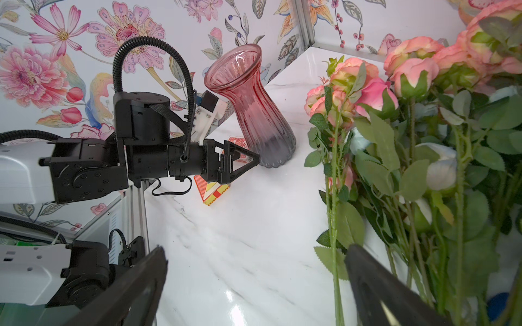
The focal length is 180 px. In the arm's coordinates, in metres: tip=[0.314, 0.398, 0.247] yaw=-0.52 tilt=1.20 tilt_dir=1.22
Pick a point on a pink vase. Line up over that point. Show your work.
Pink vase: pixel (267, 127)
Spot straight below the gripper: (321, 299)
Offset right in the picture ≈ -0.029 m
Offset up in the picture ≈ 0.234 m
Picture right, in the arm's axes = (cos(yaw), sin(yaw)) = (cos(-0.52), sin(-0.52)) = (0.868, -0.497)
Picture up, in the arm's axes = (-sin(yaw), cos(yaw)) = (0.497, 0.868)
Move = offset right * picture right + offset up * picture up = -0.029 * (0.868, -0.497) + 0.234 * (0.497, 0.868) = (0.091, 0.218) m
Target = tip + move = (0.314, 0.398) + (0.091, 0.218) = (0.405, 0.616) m
Distance to move = sqrt(0.091^2 + 0.218^2) = 0.236 m
Lined up before moving (within 0.02 m)? 0.236 >= 0.02, so no
